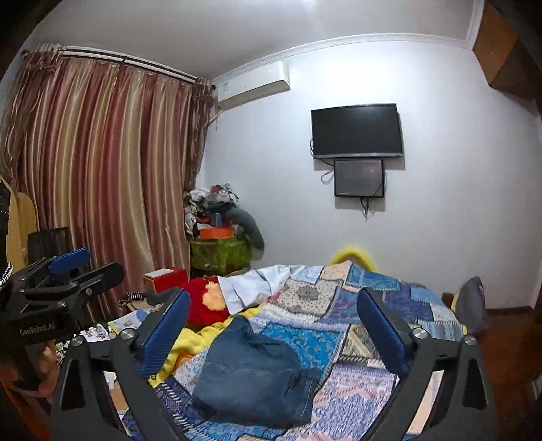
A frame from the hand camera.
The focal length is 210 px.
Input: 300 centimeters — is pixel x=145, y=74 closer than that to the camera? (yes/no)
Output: yes
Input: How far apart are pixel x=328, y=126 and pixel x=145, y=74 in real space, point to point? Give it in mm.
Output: roughly 1957 millimeters
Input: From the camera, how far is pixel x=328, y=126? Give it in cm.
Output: Roughly 156 centimeters from the viewpoint.
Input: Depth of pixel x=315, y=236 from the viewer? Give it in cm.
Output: Approximately 183 centimeters.
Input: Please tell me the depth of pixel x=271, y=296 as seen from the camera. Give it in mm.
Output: About 922 millimeters from the camera.
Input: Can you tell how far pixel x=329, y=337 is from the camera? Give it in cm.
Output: It's roughly 55 centimeters from the lens.
